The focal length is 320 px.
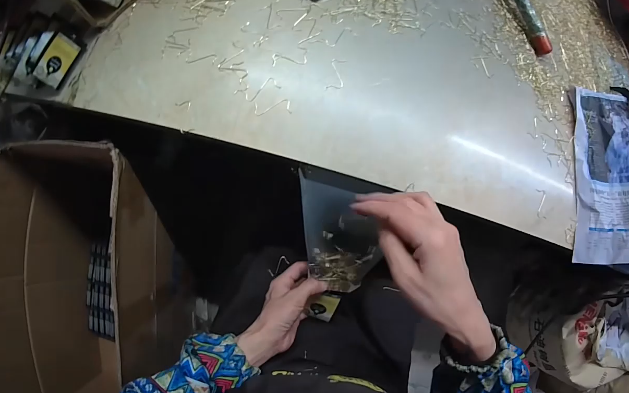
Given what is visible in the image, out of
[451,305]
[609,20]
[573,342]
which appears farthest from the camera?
[573,342]

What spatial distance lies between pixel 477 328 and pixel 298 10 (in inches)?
15.60

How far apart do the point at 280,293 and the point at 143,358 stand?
0.269 m

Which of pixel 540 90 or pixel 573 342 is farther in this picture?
pixel 573 342

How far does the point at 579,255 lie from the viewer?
0.333 metres

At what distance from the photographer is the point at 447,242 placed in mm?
230

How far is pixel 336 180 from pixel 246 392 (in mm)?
238

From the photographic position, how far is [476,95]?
0.354 metres

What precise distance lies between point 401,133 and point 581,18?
1.730 ft

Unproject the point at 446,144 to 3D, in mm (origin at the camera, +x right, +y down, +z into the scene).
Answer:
(151, -61, 345)

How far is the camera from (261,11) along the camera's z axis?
348mm

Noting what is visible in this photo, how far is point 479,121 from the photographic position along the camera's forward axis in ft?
1.154

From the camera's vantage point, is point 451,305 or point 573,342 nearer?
point 451,305

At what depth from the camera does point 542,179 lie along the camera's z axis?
35.0cm

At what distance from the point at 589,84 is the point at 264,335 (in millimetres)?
650

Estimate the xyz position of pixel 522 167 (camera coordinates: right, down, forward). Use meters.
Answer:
(0.267, -0.042, 0.350)

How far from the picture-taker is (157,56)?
1.089 feet

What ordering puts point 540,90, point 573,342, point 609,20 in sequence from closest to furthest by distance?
point 540,90, point 609,20, point 573,342

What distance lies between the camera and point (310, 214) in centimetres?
38.2

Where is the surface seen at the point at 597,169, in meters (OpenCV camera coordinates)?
(0.420, -0.051, 0.341)

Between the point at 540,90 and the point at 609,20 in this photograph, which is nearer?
the point at 540,90

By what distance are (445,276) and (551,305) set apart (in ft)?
2.408

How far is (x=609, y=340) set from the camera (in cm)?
55.9
